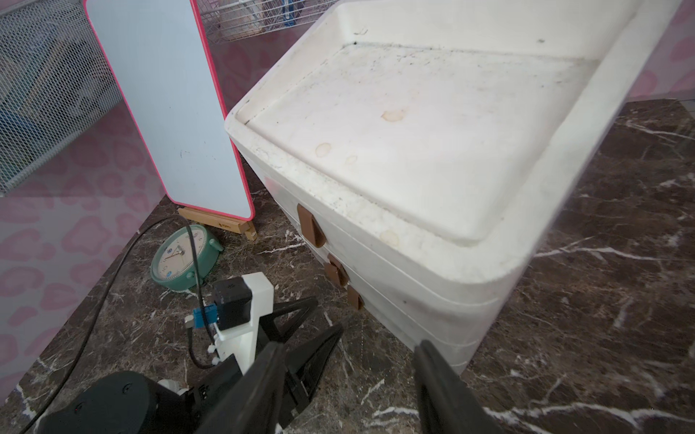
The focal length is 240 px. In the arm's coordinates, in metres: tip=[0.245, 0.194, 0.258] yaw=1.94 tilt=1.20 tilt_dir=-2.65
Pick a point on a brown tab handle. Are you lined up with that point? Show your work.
Brown tab handle: at (312, 232)
Going straight down, the gripper lands at: (409, 415)
Error right in the image: about -0.042 m
Error up in the image: about 0.097 m
Image right, in the arm's axes = (cos(yaw), sin(yaw)) = (cos(1.94), sin(1.94)) = (-0.361, 0.933)
Image up, in the arm's axes = (-sin(yaw), cos(yaw)) = (-0.933, -0.361)
Move = error right * image right + error up * image up = -0.042 * (-0.361, 0.933) + 0.097 * (-0.933, -0.361) = (-0.075, -0.074) m
New position = tip + move = (0.245, 0.194) + (-0.075, -0.074) = (0.170, 0.120) m
Length of the move = sqrt((-0.075)^2 + (-0.074)^2) = 0.105 m
Lined up (within 0.02 m)? 0.105 >= 0.02, so no
